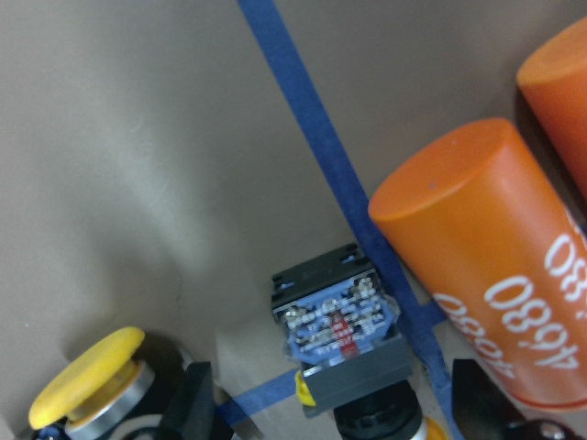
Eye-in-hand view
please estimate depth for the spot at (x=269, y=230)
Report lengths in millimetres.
149 mm
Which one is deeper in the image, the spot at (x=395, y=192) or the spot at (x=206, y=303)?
the spot at (x=206, y=303)
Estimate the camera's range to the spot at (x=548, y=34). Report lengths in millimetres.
142 mm
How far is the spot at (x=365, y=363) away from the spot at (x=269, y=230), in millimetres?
54 mm
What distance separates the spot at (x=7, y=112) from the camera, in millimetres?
132 mm
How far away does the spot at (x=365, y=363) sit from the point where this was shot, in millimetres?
129 mm
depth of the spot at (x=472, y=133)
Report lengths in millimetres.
125 mm
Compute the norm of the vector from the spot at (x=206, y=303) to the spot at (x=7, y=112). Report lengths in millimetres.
89 mm
